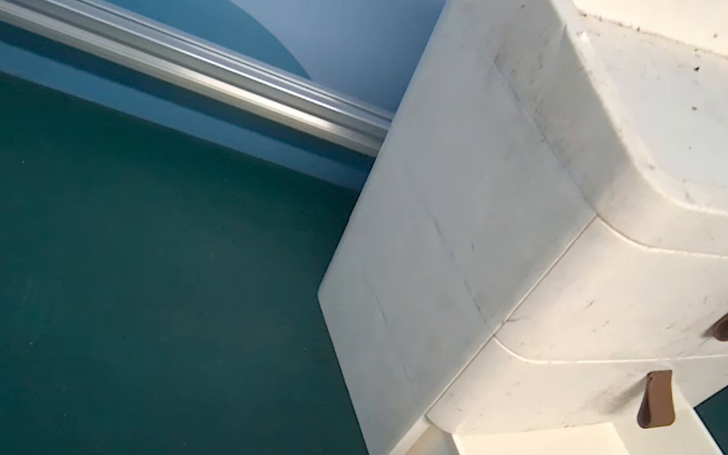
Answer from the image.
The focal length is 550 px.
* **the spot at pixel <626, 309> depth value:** 0.27 m
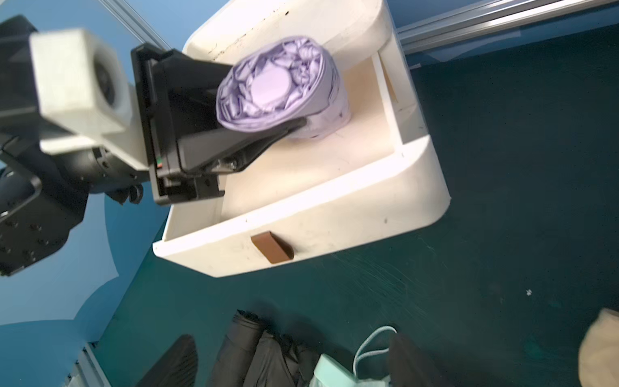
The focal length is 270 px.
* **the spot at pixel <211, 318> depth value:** 0.49 m
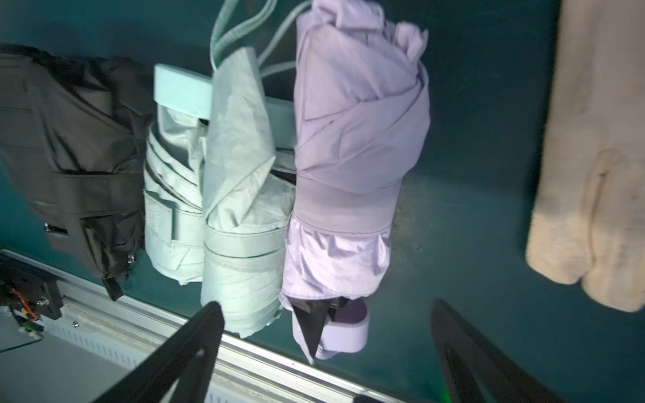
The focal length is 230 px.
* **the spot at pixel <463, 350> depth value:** 0.08 m
